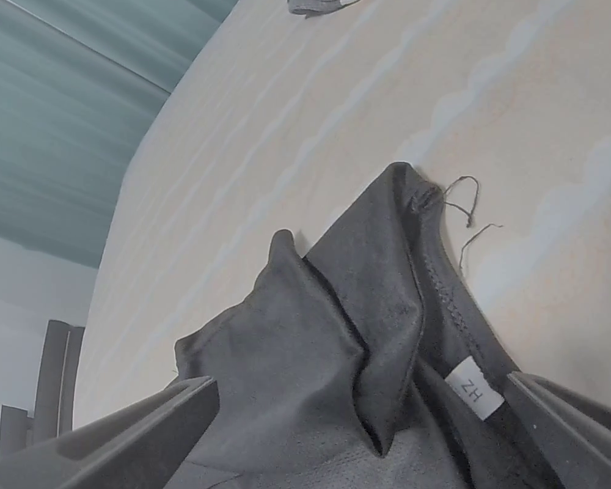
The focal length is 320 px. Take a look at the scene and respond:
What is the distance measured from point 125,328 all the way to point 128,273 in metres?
0.130

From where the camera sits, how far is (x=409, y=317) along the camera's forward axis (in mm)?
110

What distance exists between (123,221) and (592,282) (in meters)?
0.968

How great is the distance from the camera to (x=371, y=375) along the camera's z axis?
111 millimetres

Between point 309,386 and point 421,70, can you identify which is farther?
point 421,70

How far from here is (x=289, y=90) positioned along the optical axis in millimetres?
282

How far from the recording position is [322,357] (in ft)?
0.452

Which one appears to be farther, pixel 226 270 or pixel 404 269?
pixel 226 270

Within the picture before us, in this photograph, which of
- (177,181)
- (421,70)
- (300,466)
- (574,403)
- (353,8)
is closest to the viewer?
(574,403)

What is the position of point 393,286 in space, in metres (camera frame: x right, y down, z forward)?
(0.034, 0.017, 0.120)

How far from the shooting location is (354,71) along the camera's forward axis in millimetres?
212

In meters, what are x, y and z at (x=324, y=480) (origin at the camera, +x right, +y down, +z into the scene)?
(0.005, 0.096, 0.113)

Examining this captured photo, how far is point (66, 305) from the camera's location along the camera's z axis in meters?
2.027

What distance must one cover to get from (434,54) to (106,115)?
181.1 cm

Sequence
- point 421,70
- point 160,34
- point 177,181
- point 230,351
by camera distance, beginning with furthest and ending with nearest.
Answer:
point 160,34 → point 177,181 → point 230,351 → point 421,70

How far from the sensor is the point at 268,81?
33.4 cm

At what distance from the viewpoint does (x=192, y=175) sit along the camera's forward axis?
0.427 meters

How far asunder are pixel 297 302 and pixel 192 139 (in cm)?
44.6

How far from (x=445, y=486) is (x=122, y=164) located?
2.050 meters

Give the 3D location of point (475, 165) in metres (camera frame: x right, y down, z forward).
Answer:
(0.072, -0.034, 0.120)

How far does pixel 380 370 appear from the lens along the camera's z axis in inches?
4.28

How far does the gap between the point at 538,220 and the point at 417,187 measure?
0.053 metres

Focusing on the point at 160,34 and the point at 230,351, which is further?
the point at 160,34
